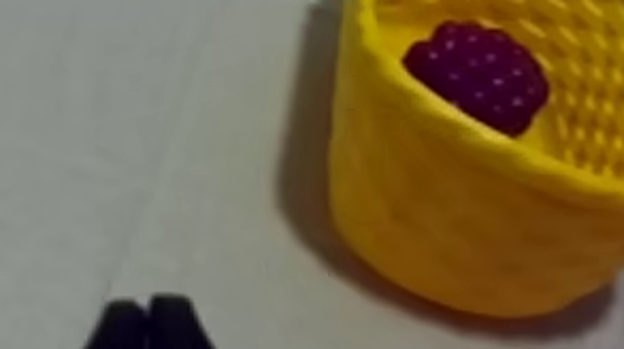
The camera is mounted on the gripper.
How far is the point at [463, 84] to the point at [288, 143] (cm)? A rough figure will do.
About 9 cm apart.
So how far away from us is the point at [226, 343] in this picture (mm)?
305 mm from the camera.
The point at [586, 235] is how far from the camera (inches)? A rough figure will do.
It's 12 in away.
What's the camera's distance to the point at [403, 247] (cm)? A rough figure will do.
It's 32 cm away.
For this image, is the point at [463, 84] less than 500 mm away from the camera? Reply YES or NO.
YES
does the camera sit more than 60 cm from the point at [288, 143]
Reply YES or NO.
NO
